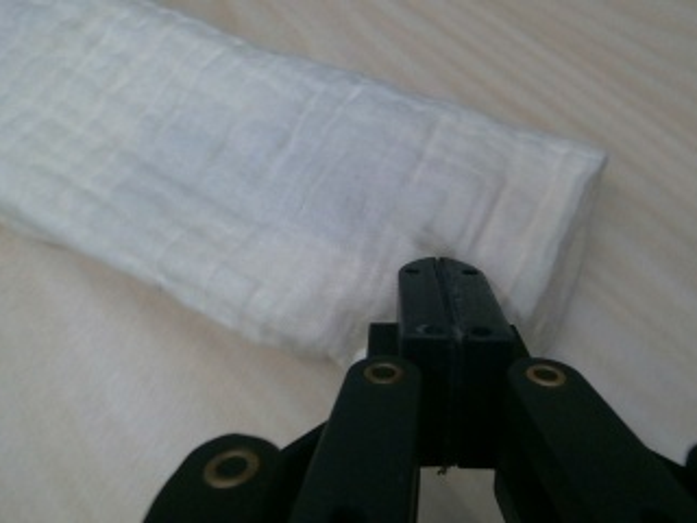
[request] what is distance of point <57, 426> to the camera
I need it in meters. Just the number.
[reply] 0.117
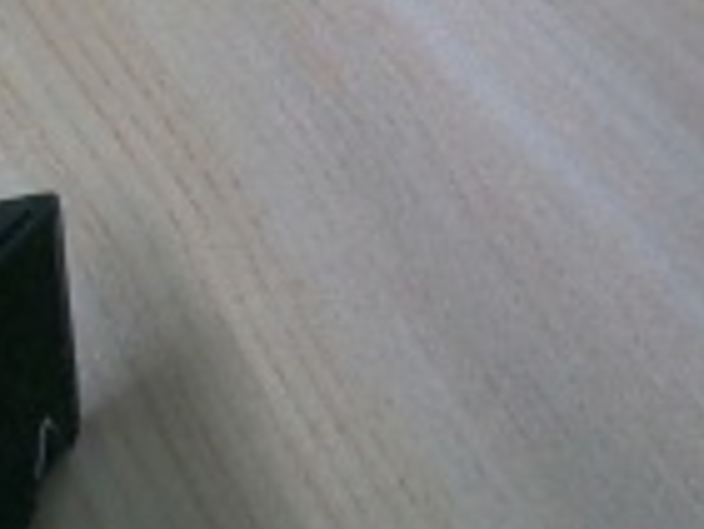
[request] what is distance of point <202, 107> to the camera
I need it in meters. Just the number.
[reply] 0.115
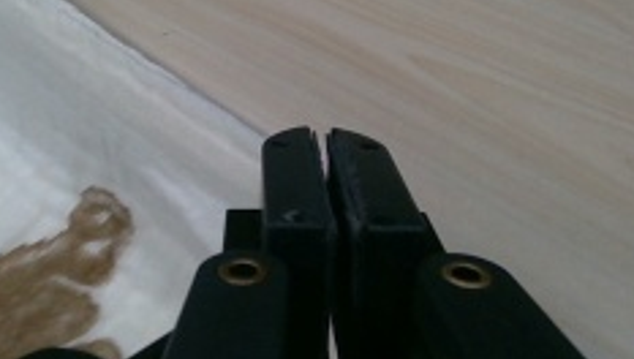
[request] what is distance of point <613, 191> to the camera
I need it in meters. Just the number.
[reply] 0.181
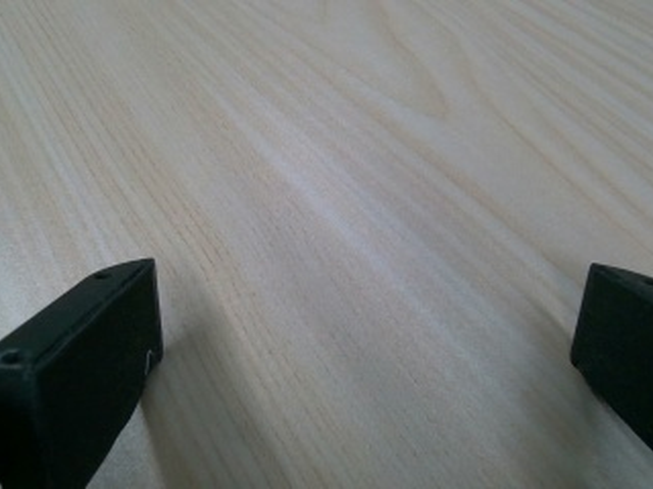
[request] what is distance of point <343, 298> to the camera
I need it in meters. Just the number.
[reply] 0.104
